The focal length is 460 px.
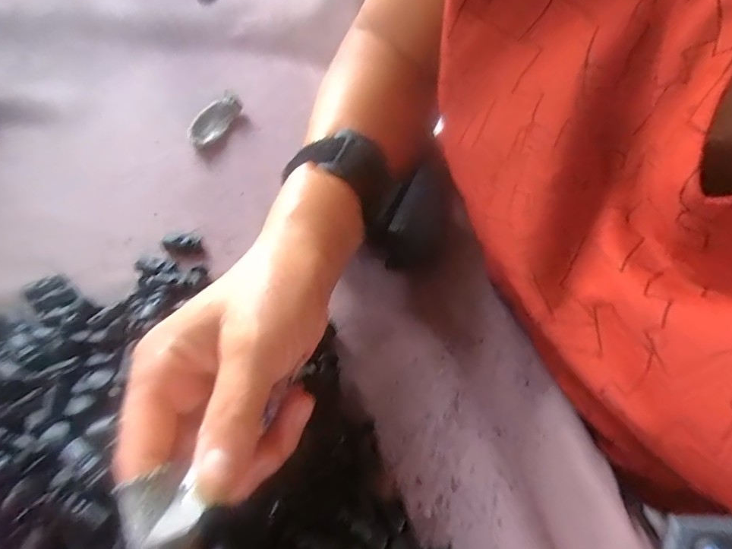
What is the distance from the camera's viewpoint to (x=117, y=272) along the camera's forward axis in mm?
304

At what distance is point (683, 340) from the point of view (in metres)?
0.168

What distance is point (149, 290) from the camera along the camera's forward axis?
277 mm

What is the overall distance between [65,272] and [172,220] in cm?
7.9

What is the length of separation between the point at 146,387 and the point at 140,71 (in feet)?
1.170

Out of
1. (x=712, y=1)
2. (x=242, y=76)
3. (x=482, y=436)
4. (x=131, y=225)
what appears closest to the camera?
(x=712, y=1)

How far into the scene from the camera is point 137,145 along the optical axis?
1.201 ft

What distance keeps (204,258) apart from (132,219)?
0.068 metres

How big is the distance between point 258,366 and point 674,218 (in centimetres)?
16.0

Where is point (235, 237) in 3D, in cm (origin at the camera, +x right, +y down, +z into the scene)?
(-9.4, -2.7, 32.3)

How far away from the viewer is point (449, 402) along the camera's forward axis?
0.855 feet

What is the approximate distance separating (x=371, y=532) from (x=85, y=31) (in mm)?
501

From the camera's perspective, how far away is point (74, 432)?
215 millimetres

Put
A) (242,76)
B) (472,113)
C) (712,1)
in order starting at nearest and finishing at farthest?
(712,1) < (472,113) < (242,76)

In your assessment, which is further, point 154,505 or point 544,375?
point 544,375

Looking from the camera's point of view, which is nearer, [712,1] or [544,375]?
[712,1]

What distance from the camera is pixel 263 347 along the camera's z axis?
0.592 feet

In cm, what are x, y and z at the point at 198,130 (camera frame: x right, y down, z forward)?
(-13.5, -11.5, 35.8)

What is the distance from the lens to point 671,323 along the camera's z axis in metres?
0.172

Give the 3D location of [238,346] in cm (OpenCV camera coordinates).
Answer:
(-5.0, 2.8, 17.7)

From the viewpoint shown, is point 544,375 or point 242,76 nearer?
point 544,375

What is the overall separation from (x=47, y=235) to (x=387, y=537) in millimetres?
294

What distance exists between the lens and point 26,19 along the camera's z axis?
1.411 ft
